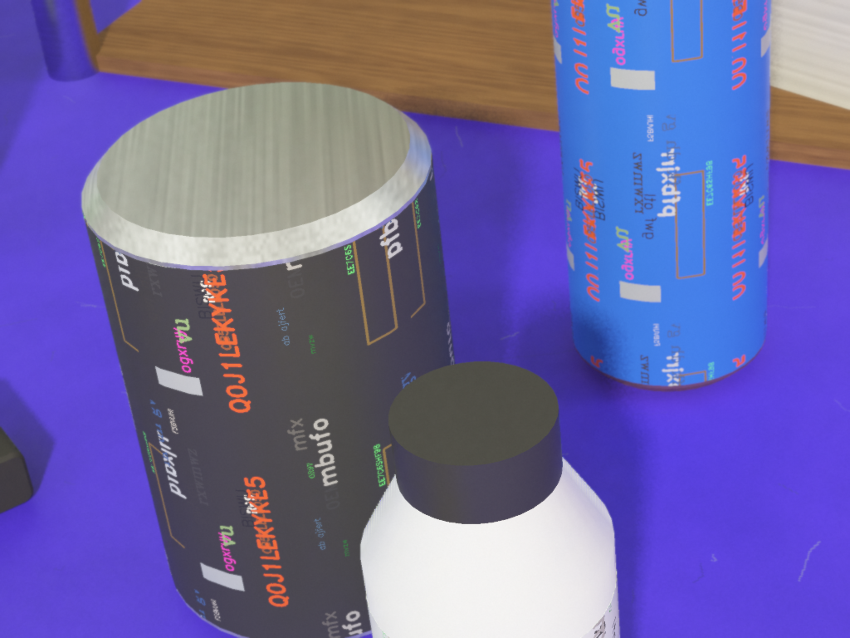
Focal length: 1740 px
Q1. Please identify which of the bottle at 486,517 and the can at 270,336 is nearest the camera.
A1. The bottle, I think.

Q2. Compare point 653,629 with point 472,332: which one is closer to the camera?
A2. Point 653,629 is nearer.

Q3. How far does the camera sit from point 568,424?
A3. 17.9 in from the camera.

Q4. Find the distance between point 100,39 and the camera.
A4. It's 26.5 in away.

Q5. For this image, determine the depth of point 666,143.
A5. 16.4 in.

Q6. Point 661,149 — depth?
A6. 16.4 in or so.

